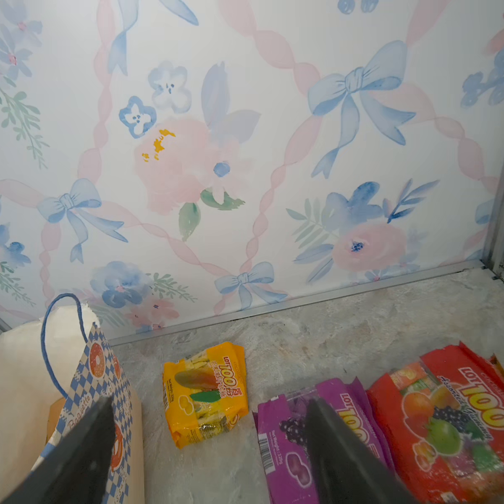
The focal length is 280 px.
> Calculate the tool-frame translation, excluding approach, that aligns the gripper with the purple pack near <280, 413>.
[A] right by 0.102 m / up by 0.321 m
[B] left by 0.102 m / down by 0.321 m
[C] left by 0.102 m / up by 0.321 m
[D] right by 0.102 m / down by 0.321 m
D
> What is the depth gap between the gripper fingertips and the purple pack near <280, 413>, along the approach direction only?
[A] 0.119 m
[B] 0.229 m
B
